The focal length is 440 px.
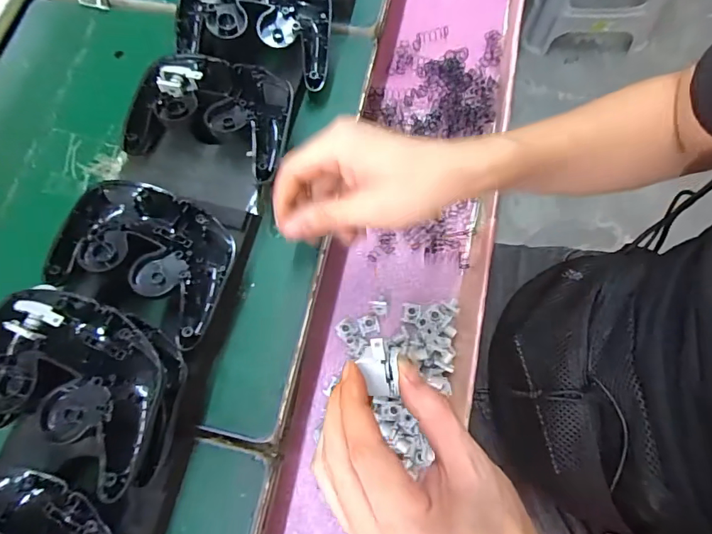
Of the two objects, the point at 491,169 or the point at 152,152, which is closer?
the point at 491,169

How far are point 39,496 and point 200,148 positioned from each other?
0.942 feet

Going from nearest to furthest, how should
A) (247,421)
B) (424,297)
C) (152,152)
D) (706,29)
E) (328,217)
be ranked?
(328,217) → (247,421) → (152,152) → (424,297) → (706,29)

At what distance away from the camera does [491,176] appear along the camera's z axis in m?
0.309

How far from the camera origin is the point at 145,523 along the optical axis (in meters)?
0.305

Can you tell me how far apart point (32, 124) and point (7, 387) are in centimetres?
29.9

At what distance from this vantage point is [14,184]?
0.419 meters

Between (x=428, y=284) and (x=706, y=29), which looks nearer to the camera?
(x=428, y=284)

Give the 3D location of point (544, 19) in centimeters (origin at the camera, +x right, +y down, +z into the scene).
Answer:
(53.8, -70.7, 125.1)

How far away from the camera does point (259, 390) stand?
0.352 m

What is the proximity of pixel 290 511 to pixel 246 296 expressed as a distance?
21.1 cm

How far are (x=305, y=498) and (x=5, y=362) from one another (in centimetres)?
27.3

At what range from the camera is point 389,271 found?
0.473 meters

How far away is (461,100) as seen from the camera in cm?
52.1

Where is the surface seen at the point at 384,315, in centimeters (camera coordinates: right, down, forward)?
(3.0, 5.1, 46.2)

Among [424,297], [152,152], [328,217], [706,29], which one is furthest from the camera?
[706,29]

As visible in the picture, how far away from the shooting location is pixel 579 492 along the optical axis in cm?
38.4

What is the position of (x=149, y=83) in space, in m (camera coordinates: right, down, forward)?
(-0.180, -0.160, 0.381)

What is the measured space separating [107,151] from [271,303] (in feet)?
0.749

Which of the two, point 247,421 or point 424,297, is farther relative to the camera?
point 424,297

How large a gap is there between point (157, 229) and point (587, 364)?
387 mm

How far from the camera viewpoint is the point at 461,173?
29.8 cm

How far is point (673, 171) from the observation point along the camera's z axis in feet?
1.273
